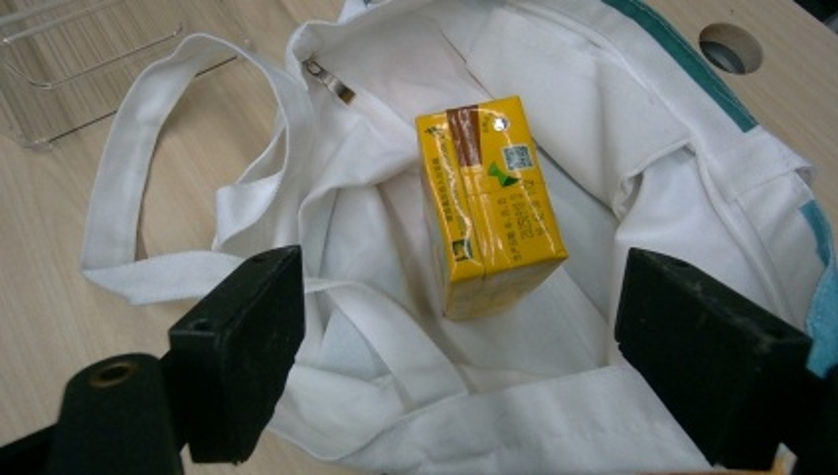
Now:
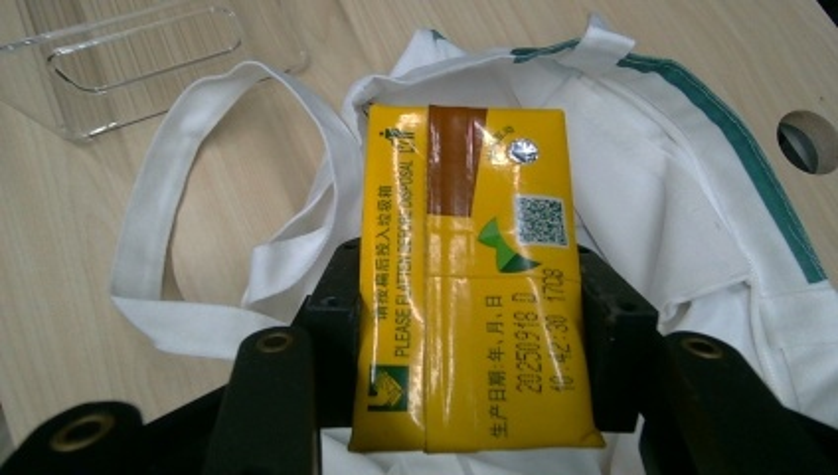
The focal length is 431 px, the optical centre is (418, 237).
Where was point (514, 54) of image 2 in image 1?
out of view
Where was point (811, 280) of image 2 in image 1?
[745, 128]
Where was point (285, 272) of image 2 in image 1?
[250, 209]
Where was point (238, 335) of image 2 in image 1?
[210, 273]
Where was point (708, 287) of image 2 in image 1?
[654, 155]
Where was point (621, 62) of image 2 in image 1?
out of view
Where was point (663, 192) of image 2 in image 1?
[598, 91]
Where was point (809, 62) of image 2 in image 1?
out of view
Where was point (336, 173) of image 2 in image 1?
[284, 107]
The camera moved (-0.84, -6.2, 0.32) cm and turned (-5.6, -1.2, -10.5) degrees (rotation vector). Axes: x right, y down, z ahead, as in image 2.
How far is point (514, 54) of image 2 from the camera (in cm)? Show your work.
Match in image 1: out of view, so can't triangulate
Estimated depth ≈ 20.9 cm
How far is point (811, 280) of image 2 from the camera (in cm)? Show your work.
Match in image 1: (745, 128)
Lens distortion: small
With the camera's turn undone = (745, 128) rotated by (5.6, 1.2, 10.5) degrees = (786, 146)
Parallax in y = 146 - 280 = -134 px
Pixels from centre = 146 - 237 = -91 px
Depth = (focal length × move down - pixels from centre × move ahead) / parallax = (431 × (-6.2) - (-91) × 0.32) / (-134) = (-2672.2 - (-29.12)) / (-134) = -2643.08 / (-134) = 19.7 cm
